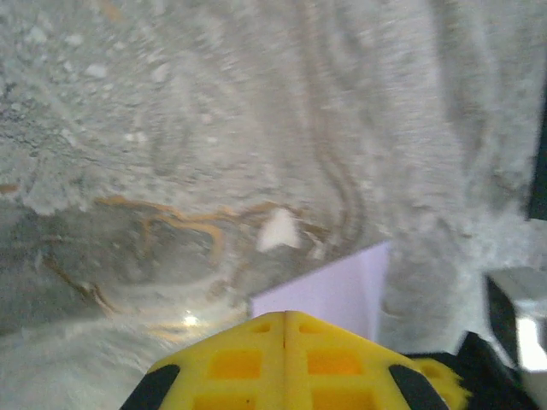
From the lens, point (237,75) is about 10.6 centimeters away.
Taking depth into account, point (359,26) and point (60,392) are 16.4 centimeters apart.
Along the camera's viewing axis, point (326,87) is 13.4 centimeters out.
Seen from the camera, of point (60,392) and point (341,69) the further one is point (341,69).
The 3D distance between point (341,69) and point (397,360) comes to 11.2 centimeters.
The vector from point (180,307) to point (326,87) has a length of 9.9 centimeters.
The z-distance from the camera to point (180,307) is 11.3 centimeters.
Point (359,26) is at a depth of 13.8 centimeters.
